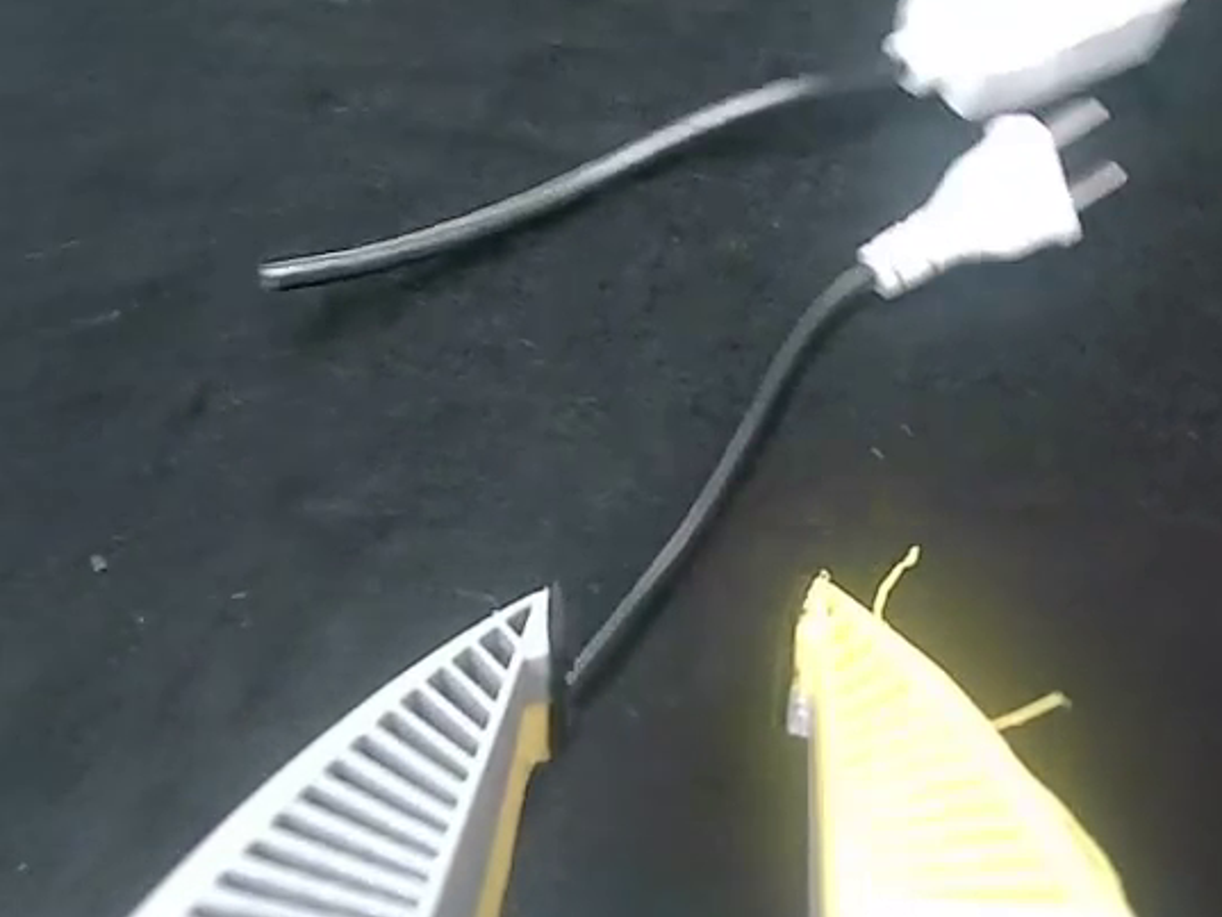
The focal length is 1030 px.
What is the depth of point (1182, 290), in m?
0.197
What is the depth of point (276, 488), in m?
0.171
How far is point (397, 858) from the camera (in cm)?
8.7
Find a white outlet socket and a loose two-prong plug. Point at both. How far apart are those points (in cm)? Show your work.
White outlet socket: at (1031, 12), depth: about 19.7 cm
Loose two-prong plug: at (991, 199), depth: about 18.7 cm
Difference in the image plane: about 3.9 cm
Depth difference = 19.7 - 18.7 = 1.0 cm
Total distance = sqrt(difference in the image plane^2 + depth difference^2) = sqrt(3.9^2 + 1.0^2) = 4.0 cm
